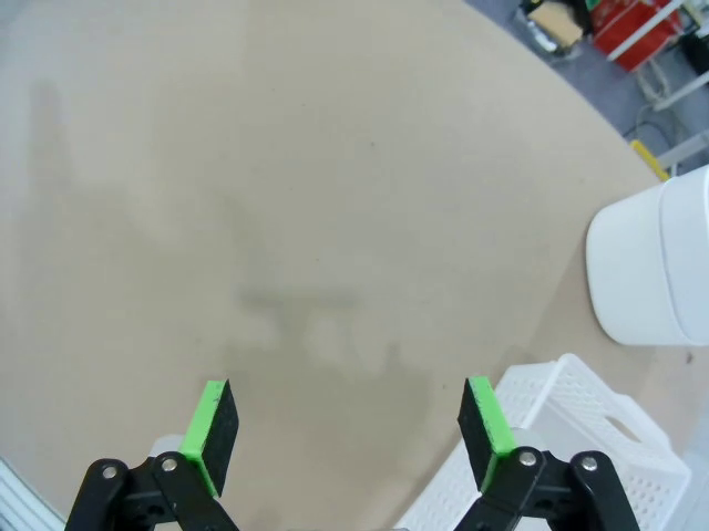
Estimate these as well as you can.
> quick q: pixel (291,138) under 100 mm from the cam? Write 1 for yes and 0 for no.
0
> i need the depth for pixel (26,173)
(Unit: millimeters)
243 mm
> So how far away from us is pixel (349,49) in this picture, in millimeters?
300 mm
> How far is pixel (95,62) beyond pixel (24,382) as seen from the camera, in millimeters?
36 mm
> From where this photo was taken, how far away is pixel (629,339), in millimeters?
287 mm
> From this vantage point, how far off is pixel (656,399), in millimeters?
315 mm
